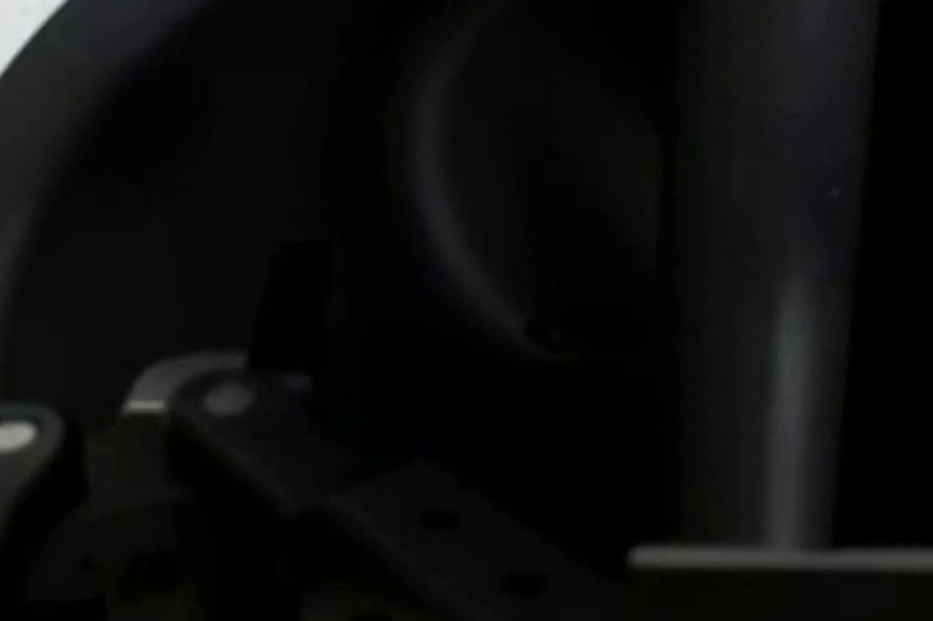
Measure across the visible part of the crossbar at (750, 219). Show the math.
True size: about 2.4 cm
Edges: (674, 213), (859, 228)
Size in pixels = sqrt((859 - 674)^2 + (228 - 213)^2) = 186 px
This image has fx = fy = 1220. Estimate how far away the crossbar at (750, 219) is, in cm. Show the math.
Distance from the camera = focal length * true size / size in pixels = 1220 * 2.4 / 186 = 15.7 cm
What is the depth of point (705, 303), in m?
0.163
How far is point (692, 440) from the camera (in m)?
0.169
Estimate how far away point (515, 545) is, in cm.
8.9
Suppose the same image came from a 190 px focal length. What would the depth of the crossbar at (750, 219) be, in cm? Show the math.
Distance from the camera = focal length * true size / size in pixels = 190 * 2.4 / 186 = 2.5 cm
